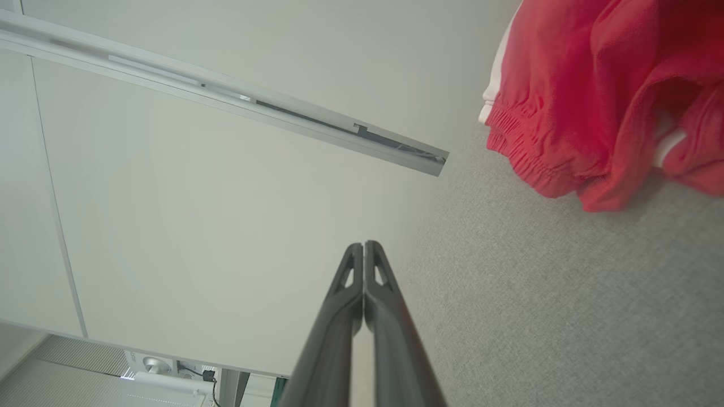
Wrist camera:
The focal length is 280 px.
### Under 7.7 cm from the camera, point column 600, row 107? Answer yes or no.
no

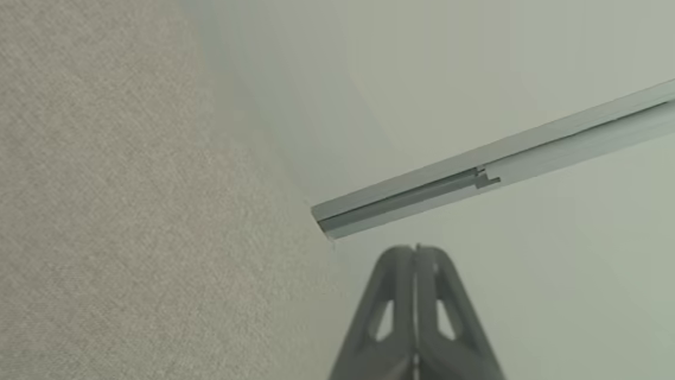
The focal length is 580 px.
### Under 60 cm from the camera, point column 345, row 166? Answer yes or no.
no

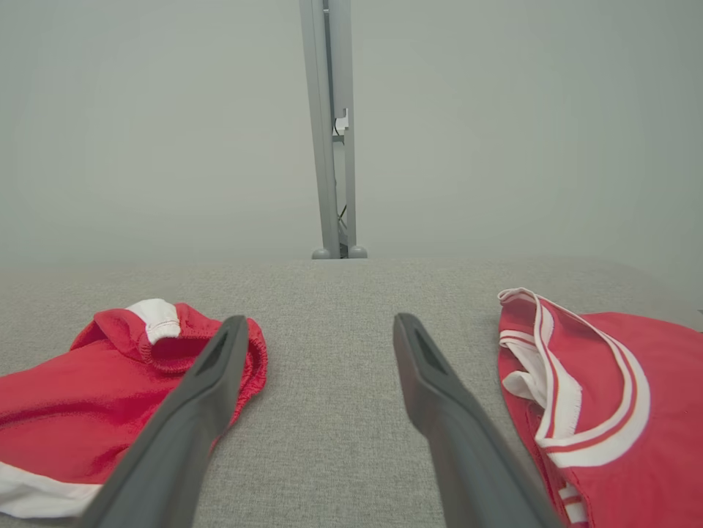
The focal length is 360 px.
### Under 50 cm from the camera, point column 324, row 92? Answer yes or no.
no

